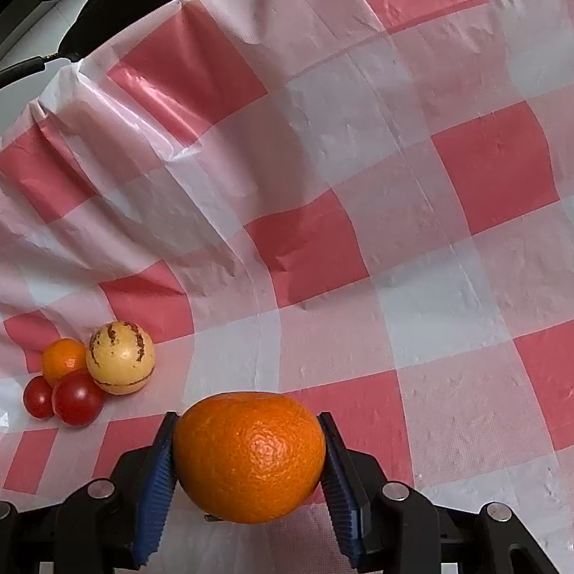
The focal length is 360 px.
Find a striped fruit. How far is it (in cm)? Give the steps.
Location: (120, 358)
Opposite edges: (94, 331), (146, 383)
Size in the image = sqrt((146 - 94)^2 + (383 - 331)^2) = 74 px
True size: about 4.3 cm
Distance from the camera = focal length * true size / size in the image = 360 * 4.3 / 74 = 20.9 cm
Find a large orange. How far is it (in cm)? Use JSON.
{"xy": [252, 457], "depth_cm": 8.9}
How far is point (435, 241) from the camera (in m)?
0.151
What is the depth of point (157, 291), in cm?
22.3
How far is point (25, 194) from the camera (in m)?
0.166
